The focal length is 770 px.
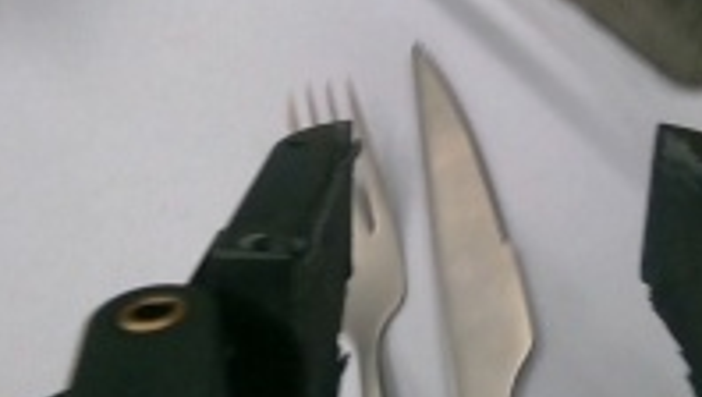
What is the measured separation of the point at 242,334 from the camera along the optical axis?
73 millimetres

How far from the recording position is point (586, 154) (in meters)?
0.204

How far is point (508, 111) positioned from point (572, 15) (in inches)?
1.63

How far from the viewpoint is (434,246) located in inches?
7.86

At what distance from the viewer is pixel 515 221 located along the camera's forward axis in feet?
0.652

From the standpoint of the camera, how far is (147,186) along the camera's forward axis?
0.742ft

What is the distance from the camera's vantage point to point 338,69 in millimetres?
235

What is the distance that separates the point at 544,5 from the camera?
0.233 metres

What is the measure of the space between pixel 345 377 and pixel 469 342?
0.030m

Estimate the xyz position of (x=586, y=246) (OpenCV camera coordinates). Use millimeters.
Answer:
(60, 12, 192)

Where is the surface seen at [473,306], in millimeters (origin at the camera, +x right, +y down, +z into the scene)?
(30, 26, 188)

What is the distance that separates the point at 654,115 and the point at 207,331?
0.173 meters

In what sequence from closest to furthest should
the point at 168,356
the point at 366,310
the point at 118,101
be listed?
the point at 168,356 < the point at 366,310 < the point at 118,101

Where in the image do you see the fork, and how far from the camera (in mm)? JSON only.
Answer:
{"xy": [374, 267], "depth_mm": 198}

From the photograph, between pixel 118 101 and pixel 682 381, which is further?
pixel 118 101

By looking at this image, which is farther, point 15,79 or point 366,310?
point 15,79

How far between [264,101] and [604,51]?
4.05 inches

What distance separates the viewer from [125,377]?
0.204 ft
